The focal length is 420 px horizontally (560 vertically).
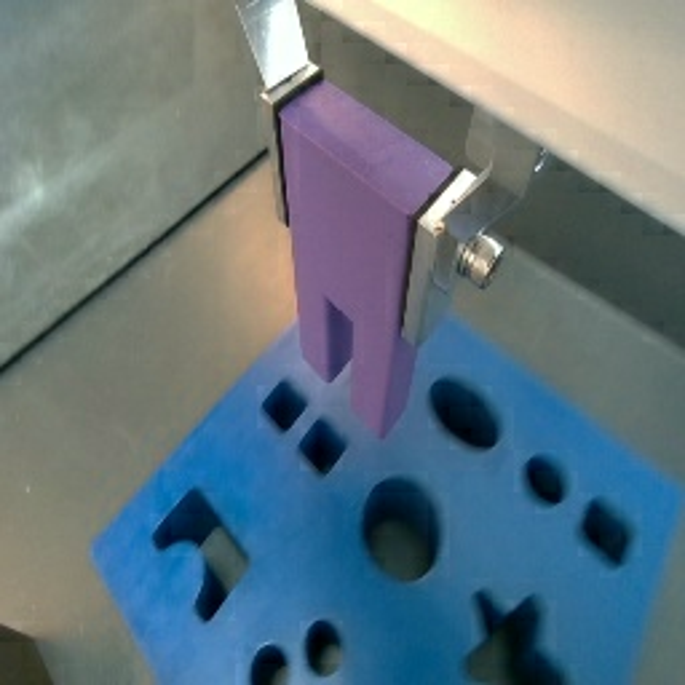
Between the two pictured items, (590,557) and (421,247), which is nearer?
(421,247)

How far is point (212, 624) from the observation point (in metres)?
0.202

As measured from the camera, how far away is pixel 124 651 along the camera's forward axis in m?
0.243

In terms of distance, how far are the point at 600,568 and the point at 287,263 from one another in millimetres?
290

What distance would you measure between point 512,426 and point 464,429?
0.134ft

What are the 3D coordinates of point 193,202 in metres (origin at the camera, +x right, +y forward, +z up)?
(-0.144, 0.425, 0.108)

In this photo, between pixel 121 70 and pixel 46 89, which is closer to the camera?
pixel 46 89

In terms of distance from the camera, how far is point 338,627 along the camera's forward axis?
0.200 metres

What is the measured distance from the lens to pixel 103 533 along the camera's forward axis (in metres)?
0.226

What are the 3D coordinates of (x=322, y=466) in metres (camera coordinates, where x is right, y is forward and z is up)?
(-0.008, 0.271, -0.061)

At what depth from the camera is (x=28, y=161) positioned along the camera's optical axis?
1.189 feet

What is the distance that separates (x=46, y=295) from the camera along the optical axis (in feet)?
1.179

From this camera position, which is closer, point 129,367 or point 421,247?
point 421,247

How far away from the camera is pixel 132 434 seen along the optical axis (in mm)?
310

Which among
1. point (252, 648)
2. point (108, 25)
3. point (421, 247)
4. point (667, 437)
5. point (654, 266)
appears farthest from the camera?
point (108, 25)

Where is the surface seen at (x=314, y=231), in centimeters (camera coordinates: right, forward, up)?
(-0.7, 14.4, 2.9)

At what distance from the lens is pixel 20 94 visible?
36.3cm

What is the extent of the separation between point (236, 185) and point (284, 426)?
0.803 feet

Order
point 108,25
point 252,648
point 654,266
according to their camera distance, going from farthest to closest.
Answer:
point 108,25
point 654,266
point 252,648

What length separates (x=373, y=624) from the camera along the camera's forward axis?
19.9 centimetres

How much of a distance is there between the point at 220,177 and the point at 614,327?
0.384 m

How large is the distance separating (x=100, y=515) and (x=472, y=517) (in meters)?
0.241

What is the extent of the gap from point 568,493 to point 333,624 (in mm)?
135
